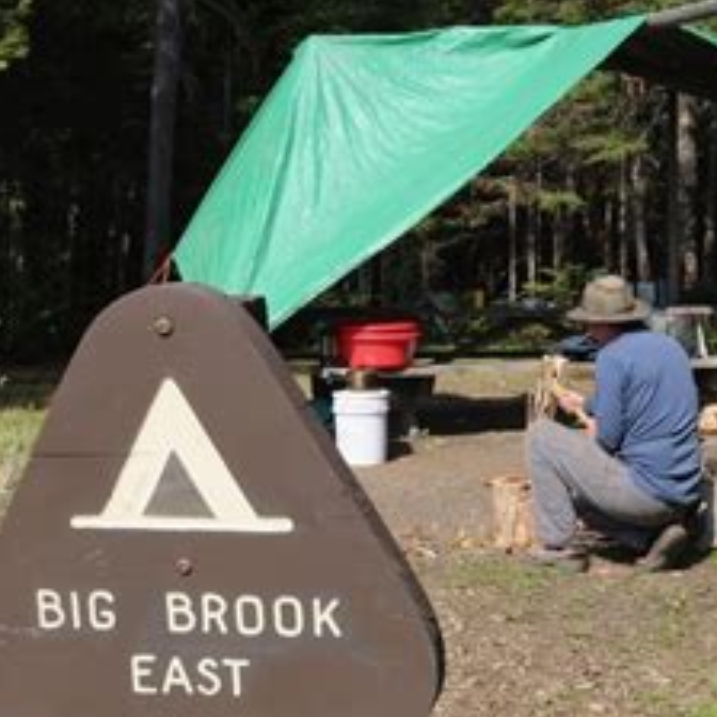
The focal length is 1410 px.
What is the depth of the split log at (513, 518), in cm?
723.4
